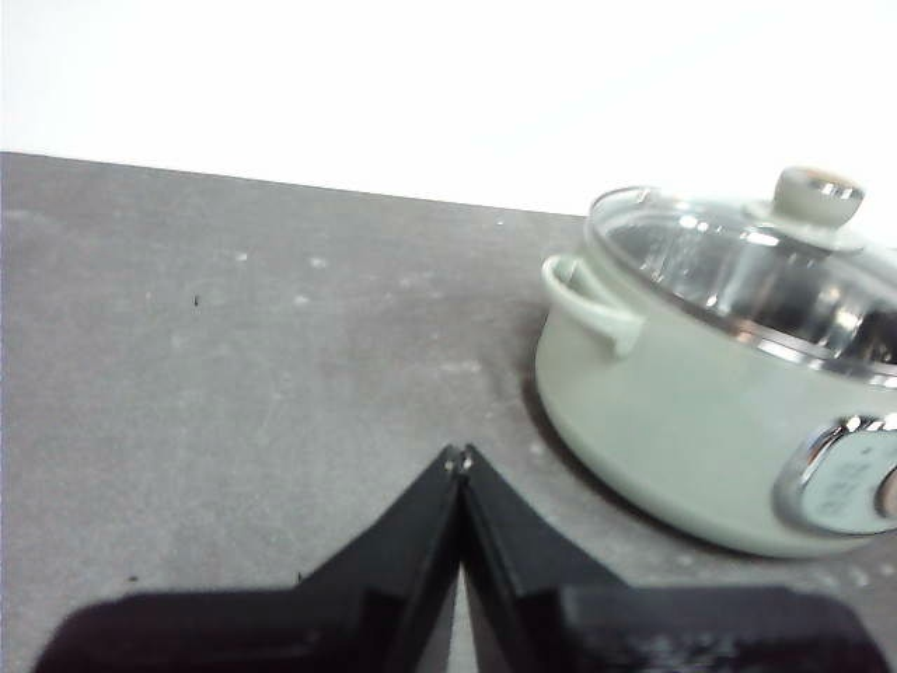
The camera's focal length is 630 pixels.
am i left of the lid Answer: Yes.
In gripper-forward terms, how far away is the lid from the tips, in cm? Just the number. Answer: 33.5
How far laterally do the gripper fingers have to travel to be aligned with the pot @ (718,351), in cm? Just the number. Count right as positive. Answer: 12.5
Is the pot beyond where the jaws end up after a 8.5 centimeters advance along their pointing direction? Answer: Yes.
